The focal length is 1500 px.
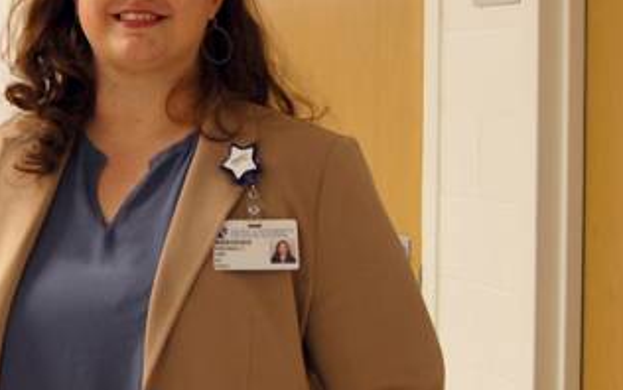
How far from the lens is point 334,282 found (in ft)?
5.85

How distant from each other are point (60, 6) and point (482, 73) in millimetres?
1041

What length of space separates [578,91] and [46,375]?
119cm

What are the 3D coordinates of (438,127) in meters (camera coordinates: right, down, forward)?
(0.25, -0.13, 2.96)

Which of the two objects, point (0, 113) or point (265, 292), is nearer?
point (265, 292)

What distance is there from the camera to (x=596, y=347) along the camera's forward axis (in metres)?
2.59

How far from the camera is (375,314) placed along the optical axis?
1.79 meters

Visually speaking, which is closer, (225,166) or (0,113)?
(225,166)

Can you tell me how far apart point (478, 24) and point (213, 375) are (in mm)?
1261

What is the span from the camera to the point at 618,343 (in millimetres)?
2525

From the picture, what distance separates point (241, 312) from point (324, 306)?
0.10 metres

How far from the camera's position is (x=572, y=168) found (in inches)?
102

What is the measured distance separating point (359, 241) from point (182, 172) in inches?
9.2

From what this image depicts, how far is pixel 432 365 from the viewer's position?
5.93ft

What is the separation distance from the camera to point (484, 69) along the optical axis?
278 cm

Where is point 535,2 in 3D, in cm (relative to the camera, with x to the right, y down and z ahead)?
(39, -33, 259)

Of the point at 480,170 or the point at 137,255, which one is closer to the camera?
the point at 137,255

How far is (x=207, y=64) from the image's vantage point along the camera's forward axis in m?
1.92

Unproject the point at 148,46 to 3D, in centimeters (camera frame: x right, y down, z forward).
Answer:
(-20, -18, 181)

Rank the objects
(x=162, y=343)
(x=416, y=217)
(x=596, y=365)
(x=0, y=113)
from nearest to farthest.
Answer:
(x=162, y=343), (x=596, y=365), (x=416, y=217), (x=0, y=113)

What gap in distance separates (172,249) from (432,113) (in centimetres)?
131

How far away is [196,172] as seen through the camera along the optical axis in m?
1.80

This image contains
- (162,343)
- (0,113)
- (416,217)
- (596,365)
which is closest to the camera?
(162,343)
